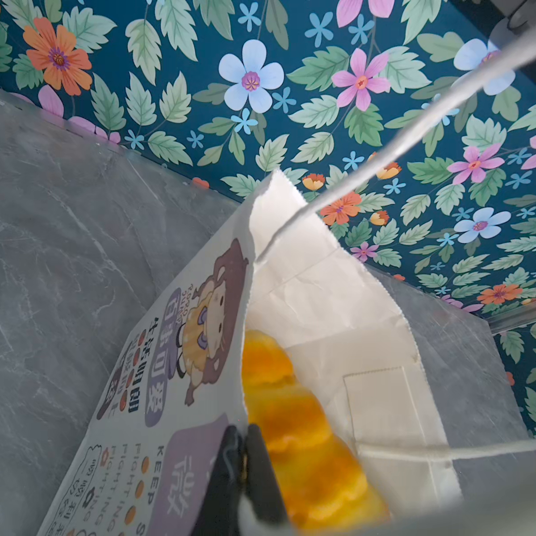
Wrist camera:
1. How far is the paper bag seen at (135, 481) from the tool's pointing line, up or down, in the wrist camera image (millimetres)? Return JSON. Positive means up.
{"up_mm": -53}
2. how much left or right till im lined up with the paper bag seen at (135, 481)
(Unit: millimetres) Return JSON. Positive means right.
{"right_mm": -48}
3. Along the gripper's forward direction, how far do the fingertips have left to the paper bag seen at (135, 481) (millimetres)? Return JSON.
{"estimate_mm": 20}
